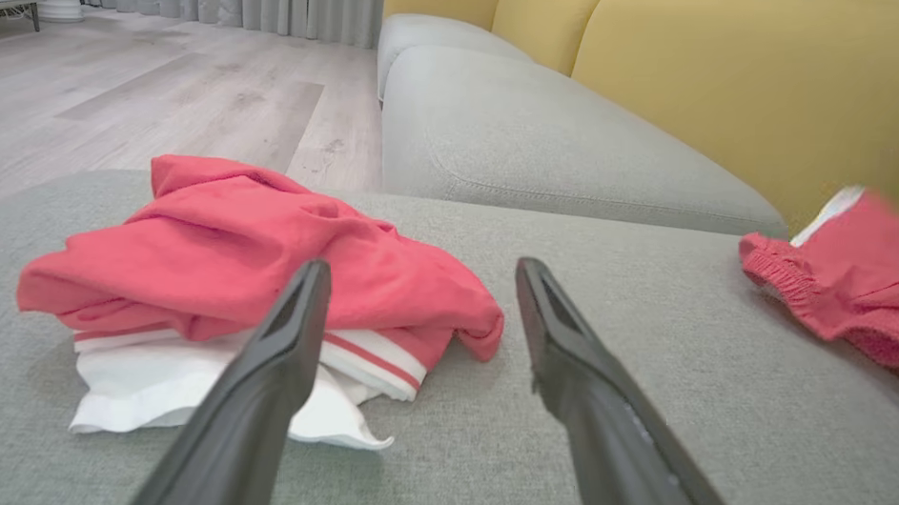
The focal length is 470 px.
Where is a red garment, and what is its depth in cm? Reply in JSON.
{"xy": [187, 270], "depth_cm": 18.5}
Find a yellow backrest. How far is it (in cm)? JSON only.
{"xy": [771, 68], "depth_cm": 79.1}
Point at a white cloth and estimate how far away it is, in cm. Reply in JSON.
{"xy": [149, 379], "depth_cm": 18.0}
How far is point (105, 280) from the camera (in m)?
0.175
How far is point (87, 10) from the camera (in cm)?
291.8
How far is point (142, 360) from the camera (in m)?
0.186
